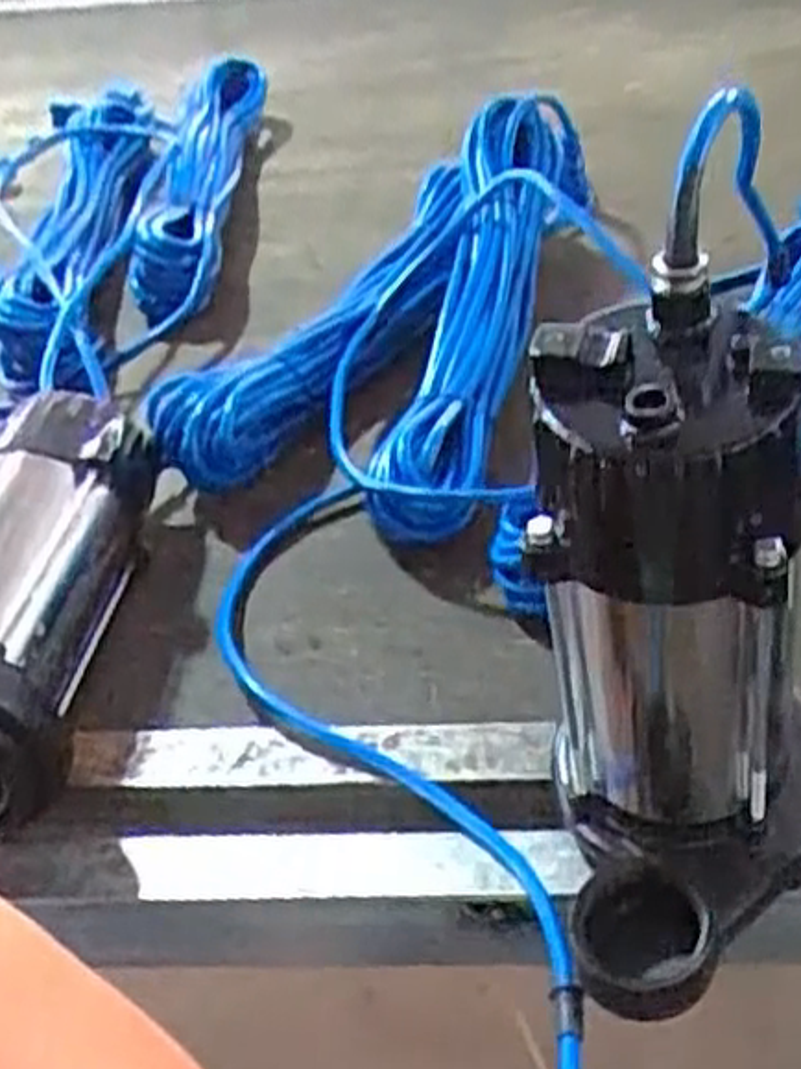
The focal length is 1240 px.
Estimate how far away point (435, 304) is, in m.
0.74
